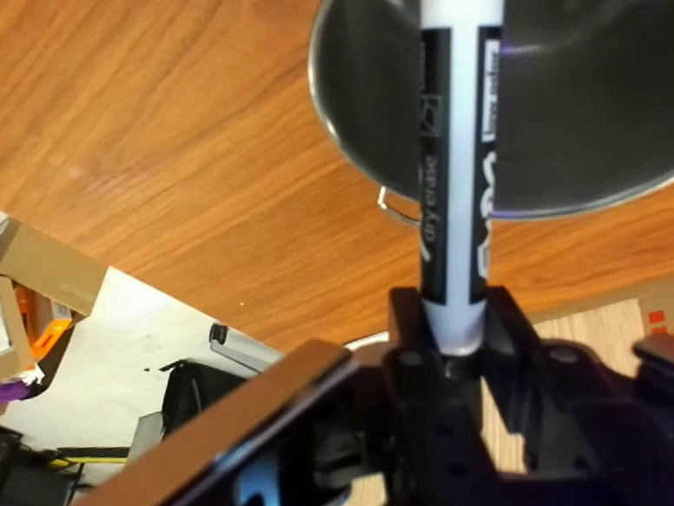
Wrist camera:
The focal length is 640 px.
Find the distance between pixel (565, 224) and the camera. Give it in mm. Answer in a sentence. The distance between the lens and pixel (565, 224) is 284mm.
What is the depth value of the marker seen at (461, 152) in mm? Answer in a sentence. The picture puts the marker seen at (461, 152) at a depth of 139mm.
Would pixel (353, 341) be more than 320mm from the camera in this shot? Answer yes or no. Yes
Pixel (531, 143) vs pixel (631, 281), which is nearer the lens? Answer in a sentence. Measured from the camera, the closer of pixel (531, 143) and pixel (631, 281) is pixel (531, 143).
From where this photo was taken, how far away is pixel (597, 73) in mm? Answer in a sentence. Relative to the camera, pixel (597, 73) sits at a depth of 189mm.
Along the camera's depth axis, how much farther is pixel (134, 163) than pixel (644, 35) in mm? Answer in a sentence. Along the optical axis, pixel (134, 163) is offset behind pixel (644, 35) by 116mm.
